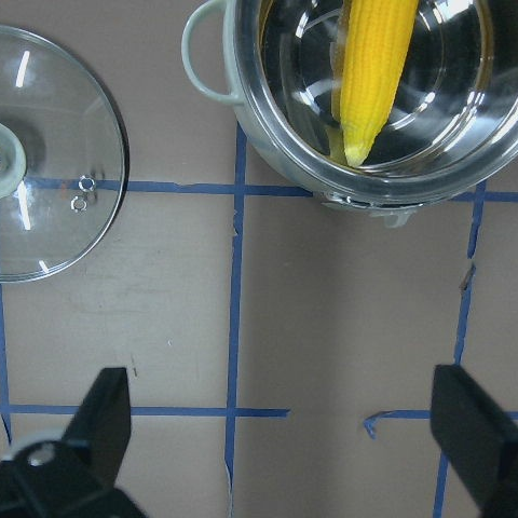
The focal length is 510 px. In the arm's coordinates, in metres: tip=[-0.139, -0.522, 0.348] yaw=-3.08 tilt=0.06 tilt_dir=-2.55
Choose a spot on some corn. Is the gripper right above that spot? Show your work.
Corn: at (377, 31)
Going straight down, the gripper lands at: (244, 235)
Offset right in the picture ≈ 0.098 m
Offset up in the picture ≈ 0.164 m
Picture right, in the arm's axes = (cos(yaw), sin(yaw)) = (cos(-3.08), sin(-3.08)) = (-0.998, -0.062)
Picture up, in the arm's axes = (-sin(yaw), cos(yaw)) = (0.062, -0.998)
Move = offset right · picture right + offset up · picture up = 0.098 · (-0.998, -0.062) + 0.164 · (0.062, -0.998) = (-0.088, -0.170) m
New position = tip + move = (-0.139, -0.522) + (-0.088, -0.170) = (-0.227, -0.692) m
Length of the move = √((-0.088)² + (-0.170)²) = 0.191 m
Lined up (within 0.02 m)? 0.191 ≥ 0.02, so no
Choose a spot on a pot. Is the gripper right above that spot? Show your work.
Pot: at (489, 62)
Going straight down, the gripper lands at: (244, 235)
Offset right in the picture ≈ 0.195 m
Offset up in the picture ≈ 0.146 m
Picture right, in the arm's axes = (cos(yaw), sin(yaw)) = (cos(-3.08), sin(-3.08)) = (-0.998, -0.062)
Picture up, in the arm's axes = (-sin(yaw), cos(yaw)) = (0.062, -0.998)
Move = offset right · picture right + offset up · picture up = 0.195 · (-0.998, -0.062) + 0.146 · (0.062, -0.998) = (-0.186, -0.158) m
New position = tip + move = (-0.139, -0.522) + (-0.186, -0.158) = (-0.325, -0.680) m
Length of the move = √((-0.186)² + (-0.158)²) = 0.244 m
Lined up (within 0.02 m)? 0.244 ≥ 0.02, so no
